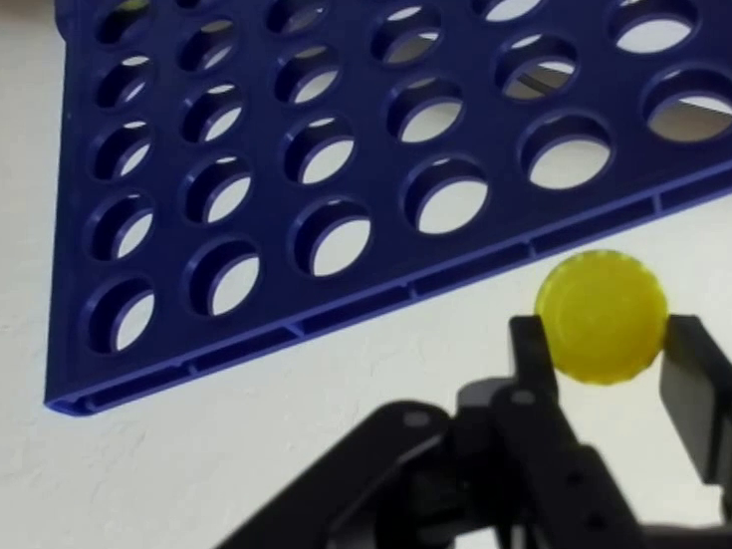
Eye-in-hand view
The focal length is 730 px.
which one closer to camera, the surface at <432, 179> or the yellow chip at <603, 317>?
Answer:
The nearer one is the yellow chip at <603, 317>.
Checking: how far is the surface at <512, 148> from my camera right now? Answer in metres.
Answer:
Estimated at 0.194 metres.
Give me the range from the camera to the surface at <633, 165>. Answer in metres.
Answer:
It's 0.176 metres away.
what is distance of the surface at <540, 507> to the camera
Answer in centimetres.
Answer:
Maybe 8.9 centimetres.
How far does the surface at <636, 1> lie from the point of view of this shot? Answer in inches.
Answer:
7.8 inches from the camera.
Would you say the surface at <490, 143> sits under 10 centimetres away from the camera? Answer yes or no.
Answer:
No.
